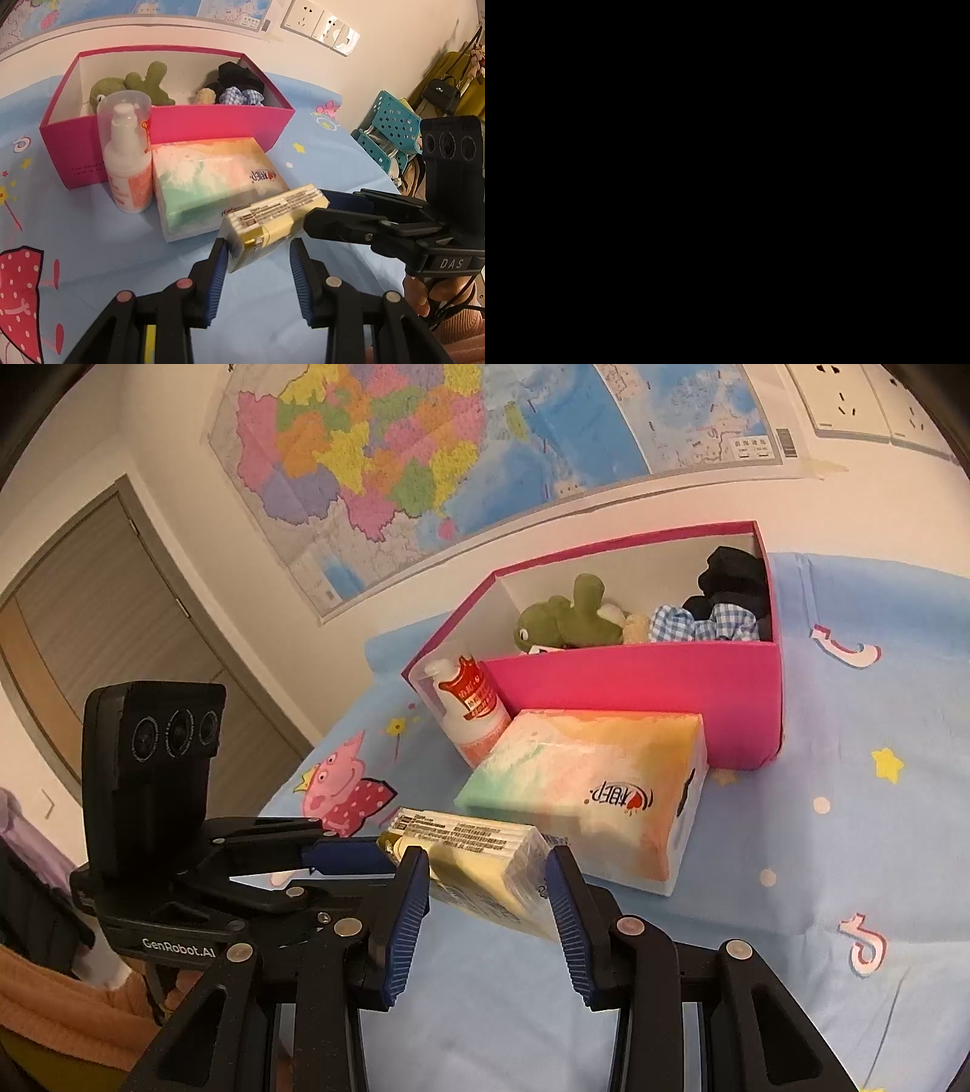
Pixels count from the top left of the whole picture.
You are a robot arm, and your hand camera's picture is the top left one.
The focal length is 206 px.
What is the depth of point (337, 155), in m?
0.401
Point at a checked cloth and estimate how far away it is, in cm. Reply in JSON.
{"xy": [244, 96], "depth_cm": 25.6}
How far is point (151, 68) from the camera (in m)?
0.209
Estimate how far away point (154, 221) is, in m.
0.188
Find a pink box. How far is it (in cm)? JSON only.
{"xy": [220, 123], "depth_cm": 20.5}
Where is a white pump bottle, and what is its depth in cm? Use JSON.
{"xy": [127, 157], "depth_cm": 13.0}
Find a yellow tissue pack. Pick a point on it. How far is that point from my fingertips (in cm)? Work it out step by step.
Where the fingertips would meet: pixel (258, 246), depth: about 13.1 cm
Yellow tissue pack: pixel (267, 223), depth: about 11.6 cm
Ahead = object depth - fingertip depth = 11.6 - 13.1 = -1.5 cm
Right of the fingertips: about 0.5 cm
Down from the fingertips: about -1.7 cm
Straight-line distance = sqrt(ahead^2 + right^2 + down^2) = sqrt((-1.5)^2 + 0.5^2 + (-1.7)^2) = 2.3 cm
